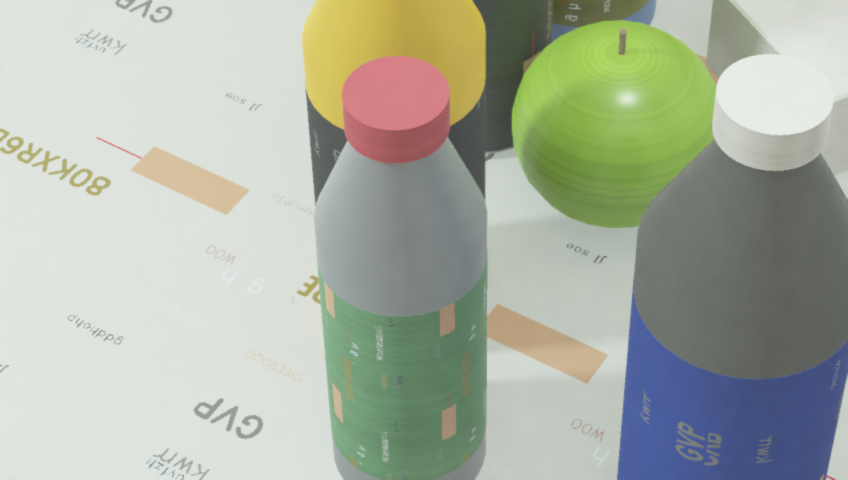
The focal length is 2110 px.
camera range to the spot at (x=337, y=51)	0.642m
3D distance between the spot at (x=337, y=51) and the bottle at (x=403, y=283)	0.080m
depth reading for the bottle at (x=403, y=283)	0.609m
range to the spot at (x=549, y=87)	0.737m
